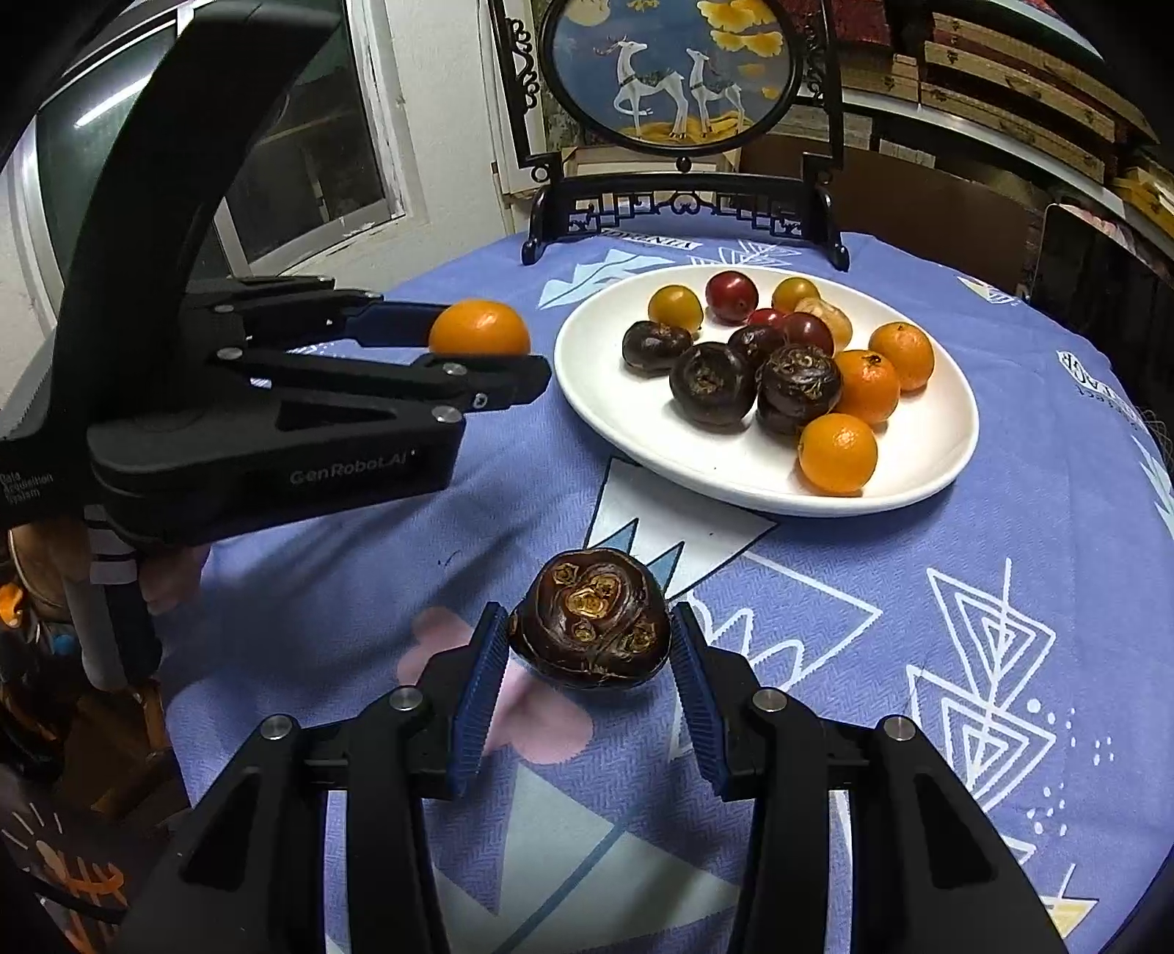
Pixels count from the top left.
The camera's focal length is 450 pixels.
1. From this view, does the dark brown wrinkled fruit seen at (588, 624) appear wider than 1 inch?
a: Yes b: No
a
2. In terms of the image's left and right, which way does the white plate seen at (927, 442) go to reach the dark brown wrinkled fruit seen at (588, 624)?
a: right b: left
b
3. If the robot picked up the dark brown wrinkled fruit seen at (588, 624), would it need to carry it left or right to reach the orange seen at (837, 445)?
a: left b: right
b
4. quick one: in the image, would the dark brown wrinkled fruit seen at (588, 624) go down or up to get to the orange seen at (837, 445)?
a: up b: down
a
